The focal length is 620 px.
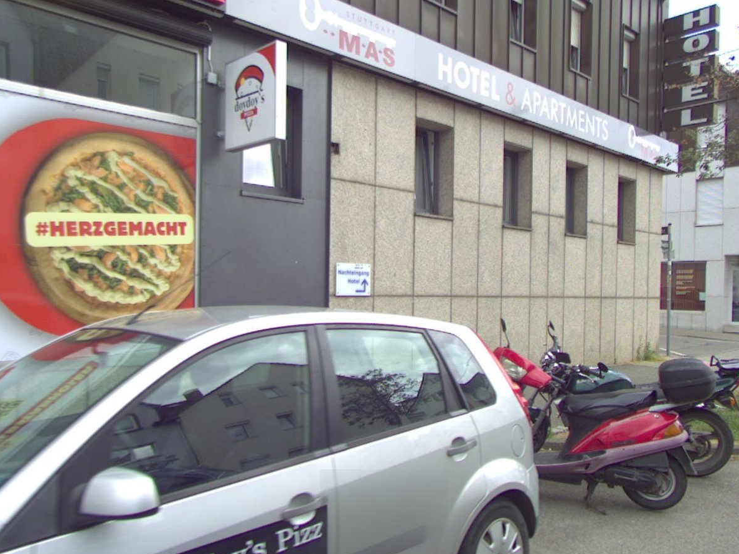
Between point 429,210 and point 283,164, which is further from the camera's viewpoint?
point 429,210

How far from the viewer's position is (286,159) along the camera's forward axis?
7.70 metres

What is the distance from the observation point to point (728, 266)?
24295 mm

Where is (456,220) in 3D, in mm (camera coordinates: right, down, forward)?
(1285, -802, 9392)

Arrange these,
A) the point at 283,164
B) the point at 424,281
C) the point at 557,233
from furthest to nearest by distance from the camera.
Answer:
the point at 557,233 > the point at 424,281 > the point at 283,164

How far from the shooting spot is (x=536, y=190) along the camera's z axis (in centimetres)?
1097

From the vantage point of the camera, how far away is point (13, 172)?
5.20m

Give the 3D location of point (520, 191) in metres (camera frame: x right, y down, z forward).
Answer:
(2.61, -1.43, 11.09)

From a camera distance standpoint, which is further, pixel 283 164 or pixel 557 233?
pixel 557 233

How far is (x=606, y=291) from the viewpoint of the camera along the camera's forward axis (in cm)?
1281

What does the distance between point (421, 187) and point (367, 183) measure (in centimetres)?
184

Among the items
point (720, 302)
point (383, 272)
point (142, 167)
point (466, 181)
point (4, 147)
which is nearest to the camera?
point (4, 147)

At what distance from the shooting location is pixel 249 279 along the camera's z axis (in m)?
6.89

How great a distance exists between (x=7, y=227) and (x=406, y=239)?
5.04 metres

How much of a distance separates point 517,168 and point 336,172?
14.8 ft

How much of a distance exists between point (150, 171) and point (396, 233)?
11.6ft

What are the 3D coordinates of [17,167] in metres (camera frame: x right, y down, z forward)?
(-3.09, -0.93, 5.24)

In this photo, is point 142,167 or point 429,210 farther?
point 429,210

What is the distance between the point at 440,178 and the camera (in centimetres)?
957

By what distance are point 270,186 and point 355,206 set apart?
1167mm

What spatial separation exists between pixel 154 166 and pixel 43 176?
42.7 inches

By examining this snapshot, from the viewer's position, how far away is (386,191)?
8.42 meters

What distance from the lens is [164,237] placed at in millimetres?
6226
